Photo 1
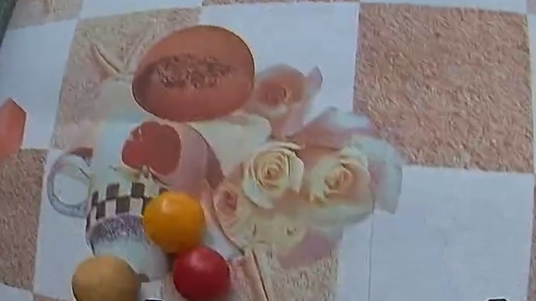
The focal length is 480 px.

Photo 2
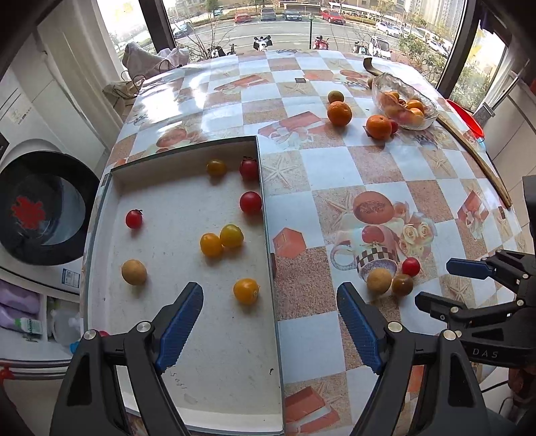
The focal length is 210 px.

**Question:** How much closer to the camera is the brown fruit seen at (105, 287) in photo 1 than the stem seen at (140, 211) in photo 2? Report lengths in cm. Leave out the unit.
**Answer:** 5.7

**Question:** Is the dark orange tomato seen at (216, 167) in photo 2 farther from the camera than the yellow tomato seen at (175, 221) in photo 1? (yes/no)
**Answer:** Yes.

